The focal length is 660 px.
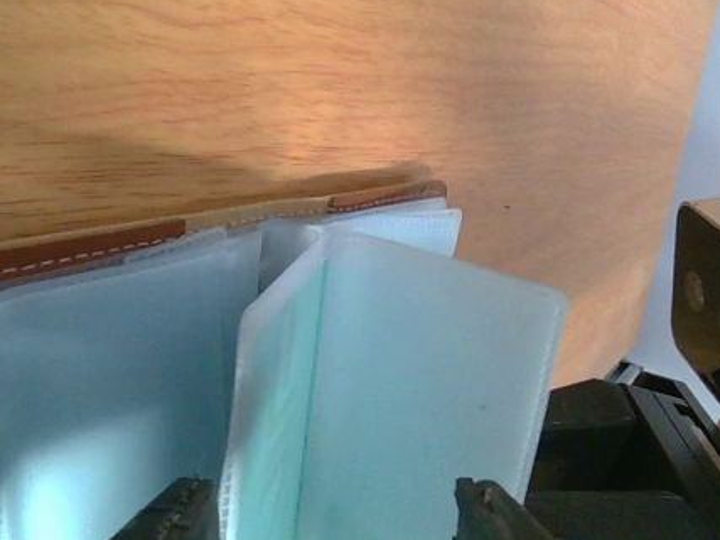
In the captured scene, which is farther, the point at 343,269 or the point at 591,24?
the point at 591,24

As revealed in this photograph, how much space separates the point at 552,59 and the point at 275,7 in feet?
0.540

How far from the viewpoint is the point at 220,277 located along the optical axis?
0.400 feet

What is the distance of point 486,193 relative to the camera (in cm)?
24.2

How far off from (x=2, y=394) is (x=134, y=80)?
0.054m

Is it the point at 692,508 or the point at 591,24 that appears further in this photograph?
the point at 591,24

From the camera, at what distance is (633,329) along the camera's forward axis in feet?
1.926

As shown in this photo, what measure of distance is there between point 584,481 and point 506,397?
7.8 centimetres

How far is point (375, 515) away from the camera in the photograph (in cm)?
13.9

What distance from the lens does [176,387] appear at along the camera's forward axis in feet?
0.385

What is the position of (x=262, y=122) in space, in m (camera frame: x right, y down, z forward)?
(-0.020, -0.031, 0.137)

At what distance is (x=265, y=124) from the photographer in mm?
138

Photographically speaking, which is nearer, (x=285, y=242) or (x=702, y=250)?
(x=285, y=242)

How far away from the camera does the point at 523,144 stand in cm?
26.0

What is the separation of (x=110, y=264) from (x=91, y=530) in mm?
45

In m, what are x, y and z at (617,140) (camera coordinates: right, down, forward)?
(0.146, -0.073, 0.380)

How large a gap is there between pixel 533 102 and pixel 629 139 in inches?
6.71

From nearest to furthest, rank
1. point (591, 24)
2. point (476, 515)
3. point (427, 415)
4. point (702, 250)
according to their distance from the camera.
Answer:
point (476, 515) < point (427, 415) < point (702, 250) < point (591, 24)

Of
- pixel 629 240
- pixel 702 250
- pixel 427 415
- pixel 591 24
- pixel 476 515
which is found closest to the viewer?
pixel 476 515

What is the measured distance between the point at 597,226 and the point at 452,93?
0.218 m

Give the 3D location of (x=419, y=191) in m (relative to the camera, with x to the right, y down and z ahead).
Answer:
(0.017, -0.023, 0.196)

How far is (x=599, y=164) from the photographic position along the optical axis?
1.176ft

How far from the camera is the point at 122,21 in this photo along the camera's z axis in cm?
10.4
